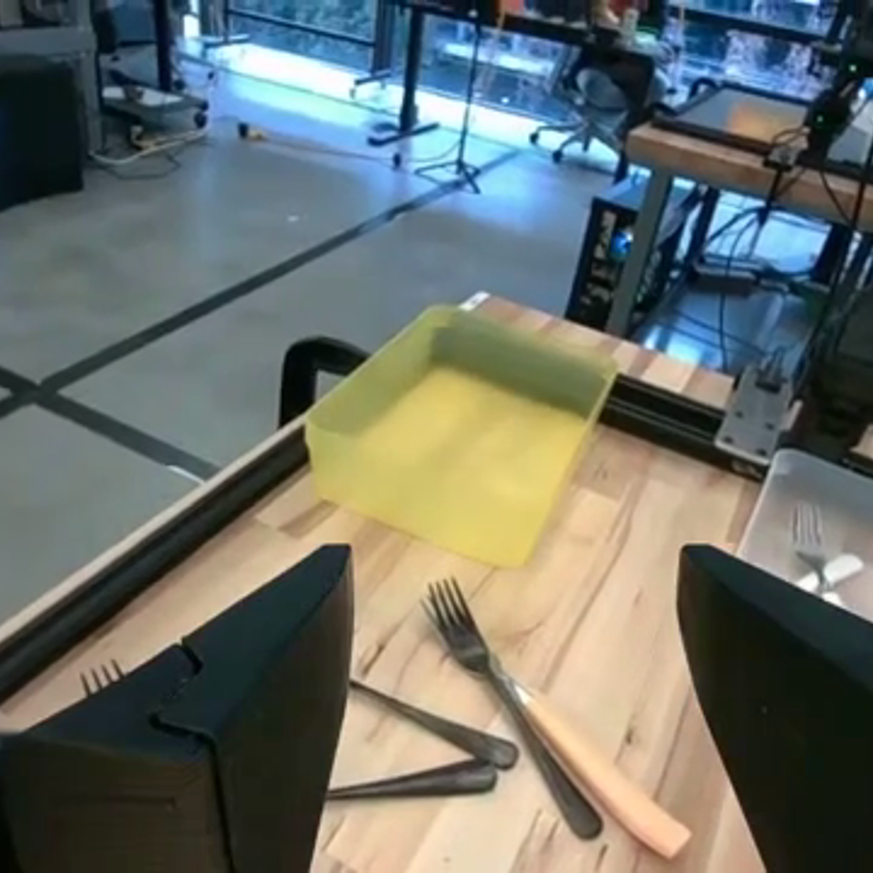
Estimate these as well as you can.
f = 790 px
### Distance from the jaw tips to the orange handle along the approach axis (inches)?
Something like 8.6 inches.

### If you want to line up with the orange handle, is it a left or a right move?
Right, as far as I can tell.

